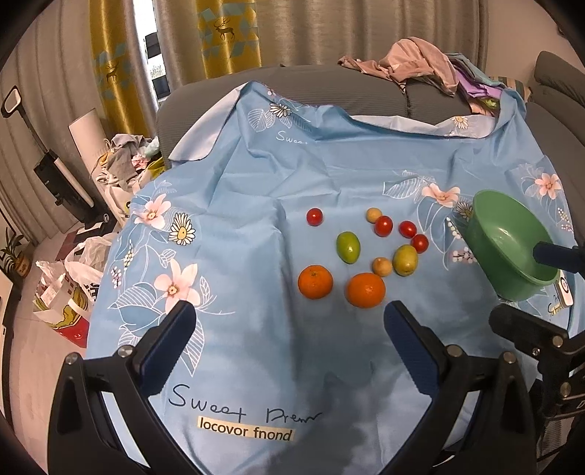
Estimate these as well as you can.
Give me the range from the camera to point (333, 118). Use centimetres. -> 53.3 centimetres.
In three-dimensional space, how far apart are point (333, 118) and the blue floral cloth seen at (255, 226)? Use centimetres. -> 39.7 centimetres.
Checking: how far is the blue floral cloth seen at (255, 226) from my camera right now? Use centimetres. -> 32.6 centimetres.
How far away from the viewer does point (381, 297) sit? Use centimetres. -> 24.1 centimetres.
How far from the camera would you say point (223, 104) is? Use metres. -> 0.497 metres.
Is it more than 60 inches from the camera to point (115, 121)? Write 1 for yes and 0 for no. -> 0
